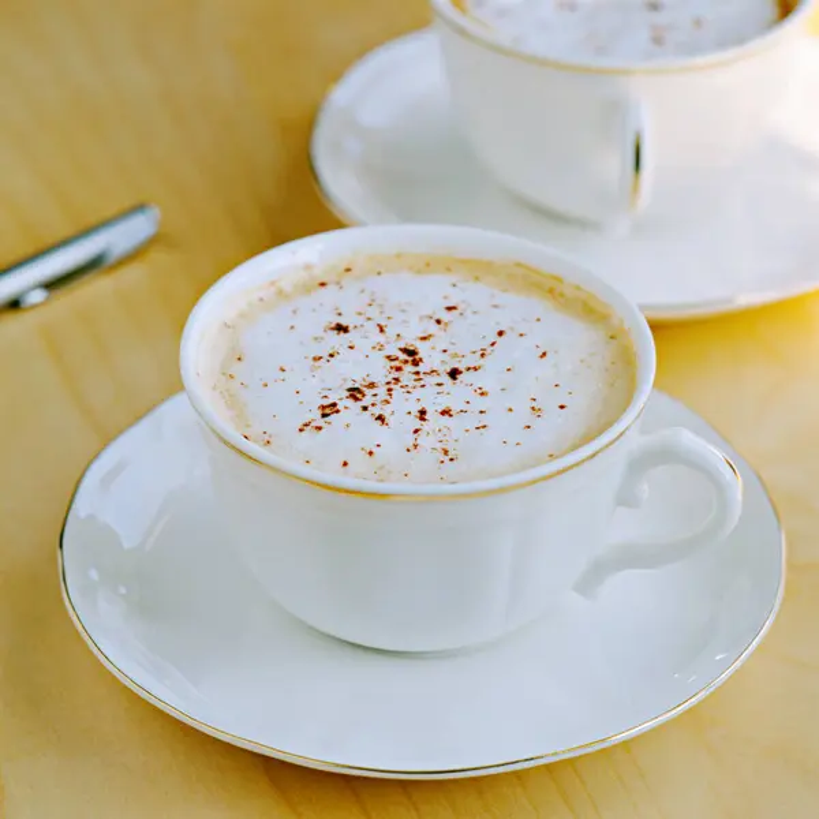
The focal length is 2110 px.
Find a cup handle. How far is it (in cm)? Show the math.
Pixel: (638, 493)
Endpoints: (593, 597), (715, 449)
Span in the image = √((715 − 593)² + (597 − 449)²) = 192 px
True span ≈ 4.0 cm
Depth = focal length × true span ÷ span in the image = 2110 × 4.0 ÷ 192 = 44.0 cm
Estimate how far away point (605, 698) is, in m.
0.424
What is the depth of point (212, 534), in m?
0.472
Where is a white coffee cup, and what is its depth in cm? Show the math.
Pixel: (451, 524)
Endpoints: (213, 463), (733, 524)
Span in the image = √((733 − 213)² + (524 − 463)²) = 524 px
True span ≈ 10.5 cm
Depth = focal length × true span ÷ span in the image = 2110 × 10.5 ÷ 524 = 42.3 cm
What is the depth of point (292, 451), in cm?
42.4
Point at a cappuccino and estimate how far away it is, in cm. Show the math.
Pixel: (422, 369)
Endpoints: (209, 365), (635, 369)
Span in the image = √((635 − 209)² + (369 − 365)²) = 426 px
True span ≈ 9.0 cm
Depth = focal length × true span ÷ span in the image = 2110 × 9.0 ÷ 426 = 44.6 cm
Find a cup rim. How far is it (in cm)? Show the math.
Pixel: (406, 245)
Endpoints: (180, 347), (651, 355)
Span in the image = √((651 − 180)² + (355 − 347)²) = 471 px
True span ≈ 10.2 cm
Depth = focal length × true span ÷ span in the image = 2110 × 10.2 ÷ 471 = 45.7 cm
